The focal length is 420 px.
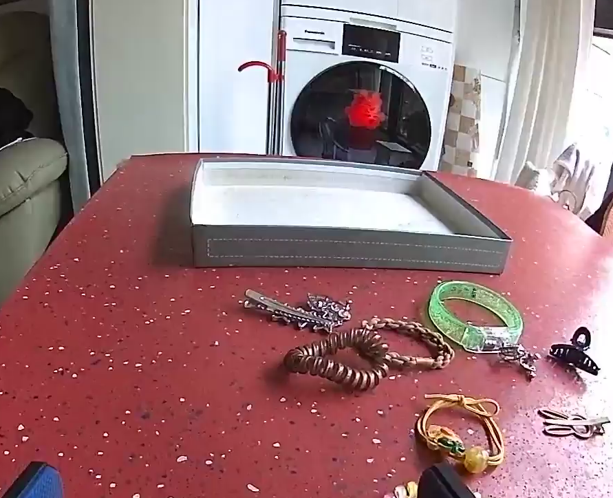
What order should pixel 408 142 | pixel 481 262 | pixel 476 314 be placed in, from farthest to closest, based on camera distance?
pixel 408 142
pixel 481 262
pixel 476 314

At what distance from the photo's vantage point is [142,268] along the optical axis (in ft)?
1.06

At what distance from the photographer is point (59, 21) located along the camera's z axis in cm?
91.6

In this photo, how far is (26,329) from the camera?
0.24 m

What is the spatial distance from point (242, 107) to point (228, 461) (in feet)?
4.49

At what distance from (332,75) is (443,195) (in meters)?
0.99

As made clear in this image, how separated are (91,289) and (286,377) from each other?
6.62 inches

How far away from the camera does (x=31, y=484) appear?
7.5cm

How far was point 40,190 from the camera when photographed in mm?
903

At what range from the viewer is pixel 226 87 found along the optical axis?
1.36 meters

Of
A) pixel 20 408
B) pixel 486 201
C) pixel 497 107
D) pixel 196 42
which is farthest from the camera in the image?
pixel 497 107

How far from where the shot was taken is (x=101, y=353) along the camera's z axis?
0.748 feet

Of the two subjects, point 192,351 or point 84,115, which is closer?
point 192,351

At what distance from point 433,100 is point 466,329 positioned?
133.0 centimetres

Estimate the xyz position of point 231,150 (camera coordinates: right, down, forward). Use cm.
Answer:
(-25.2, -35.4, 146.0)

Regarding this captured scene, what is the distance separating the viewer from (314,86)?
53.23 inches

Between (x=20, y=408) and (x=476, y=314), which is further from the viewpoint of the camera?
(x=476, y=314)

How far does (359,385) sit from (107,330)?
6.39 inches

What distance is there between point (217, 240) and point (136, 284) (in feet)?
0.23

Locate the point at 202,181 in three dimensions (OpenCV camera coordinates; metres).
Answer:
(-0.120, -0.084, 0.494)

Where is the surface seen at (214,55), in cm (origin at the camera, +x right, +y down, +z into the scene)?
(-27.3, -66.2, 129.9)

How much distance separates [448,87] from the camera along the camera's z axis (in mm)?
1395

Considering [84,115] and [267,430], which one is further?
[84,115]
